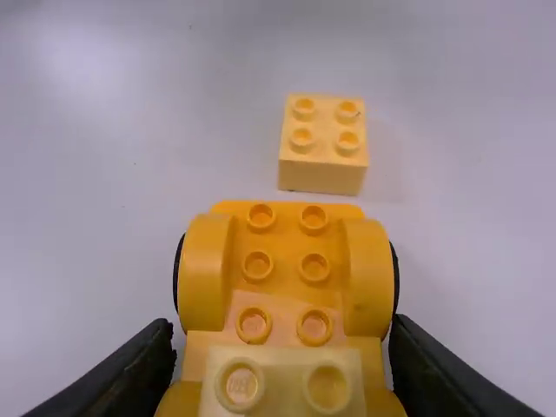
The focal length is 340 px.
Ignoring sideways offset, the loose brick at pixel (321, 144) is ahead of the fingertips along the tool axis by 53 millimetres.
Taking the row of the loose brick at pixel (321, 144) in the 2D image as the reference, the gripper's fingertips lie below it.
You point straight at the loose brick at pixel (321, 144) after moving 15 millimetres right and 41 millimetres up.
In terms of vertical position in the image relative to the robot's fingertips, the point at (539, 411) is further down.
